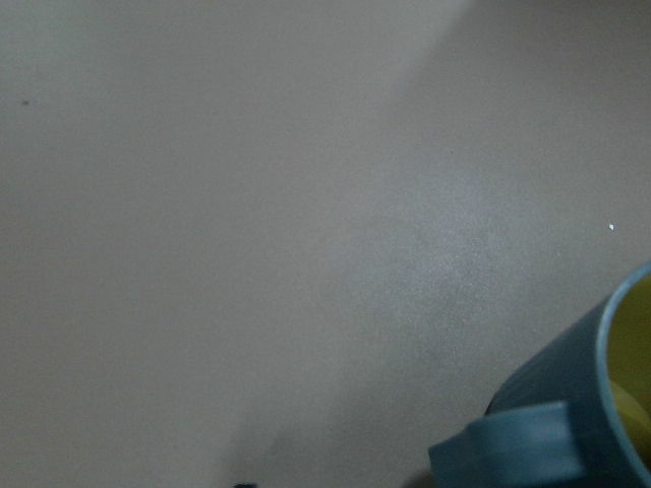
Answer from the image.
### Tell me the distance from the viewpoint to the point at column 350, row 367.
8.2 inches

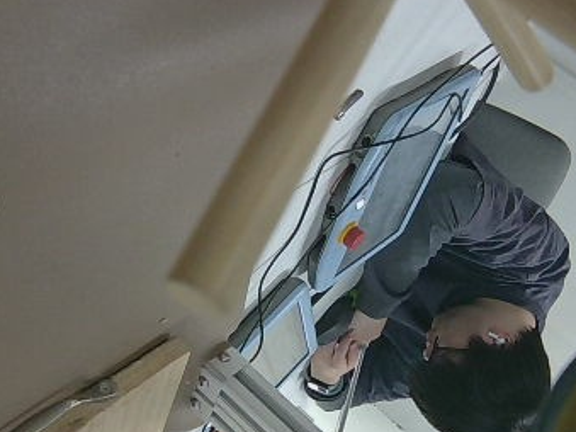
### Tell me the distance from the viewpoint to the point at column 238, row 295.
5.0 inches

